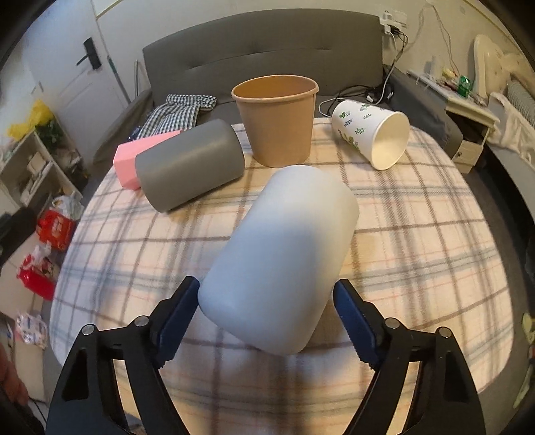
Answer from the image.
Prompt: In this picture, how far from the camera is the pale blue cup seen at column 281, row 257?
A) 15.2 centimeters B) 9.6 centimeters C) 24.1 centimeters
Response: B) 9.6 centimeters

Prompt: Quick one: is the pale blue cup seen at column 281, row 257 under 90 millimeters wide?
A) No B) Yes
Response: B) Yes

